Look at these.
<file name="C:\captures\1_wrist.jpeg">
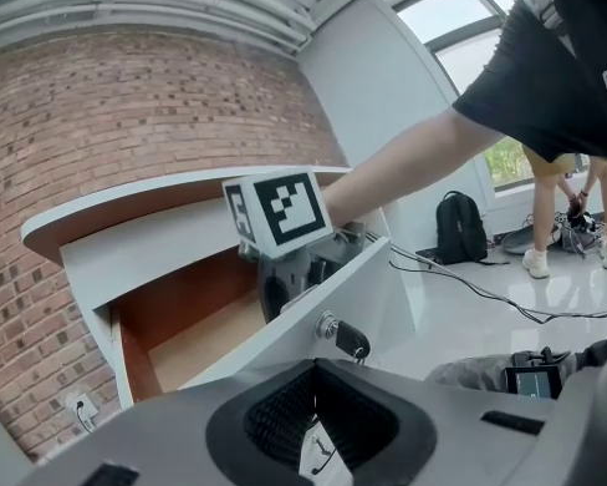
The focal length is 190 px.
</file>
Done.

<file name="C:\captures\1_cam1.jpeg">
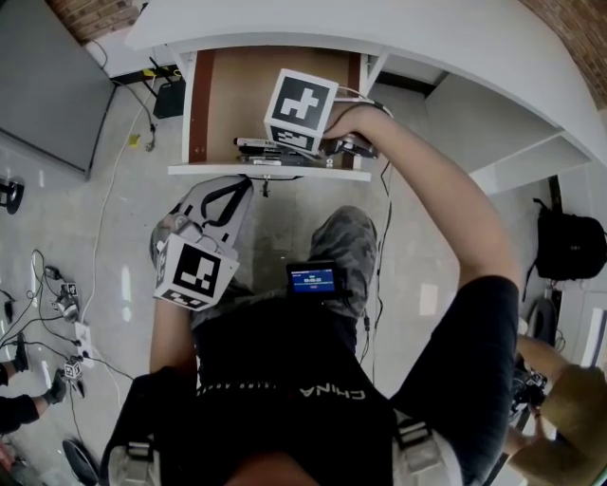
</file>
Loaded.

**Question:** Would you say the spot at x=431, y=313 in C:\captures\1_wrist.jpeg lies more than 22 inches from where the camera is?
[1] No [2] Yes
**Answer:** [2]

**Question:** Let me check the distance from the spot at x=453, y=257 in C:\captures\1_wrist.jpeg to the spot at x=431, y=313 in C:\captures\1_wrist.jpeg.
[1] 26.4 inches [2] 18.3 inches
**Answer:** [1]

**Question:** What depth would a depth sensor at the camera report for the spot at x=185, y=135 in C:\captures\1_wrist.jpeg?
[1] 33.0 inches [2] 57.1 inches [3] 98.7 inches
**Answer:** [1]

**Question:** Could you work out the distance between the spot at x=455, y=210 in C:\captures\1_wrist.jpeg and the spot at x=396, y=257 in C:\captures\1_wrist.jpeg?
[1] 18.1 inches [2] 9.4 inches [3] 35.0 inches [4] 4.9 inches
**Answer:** [3]

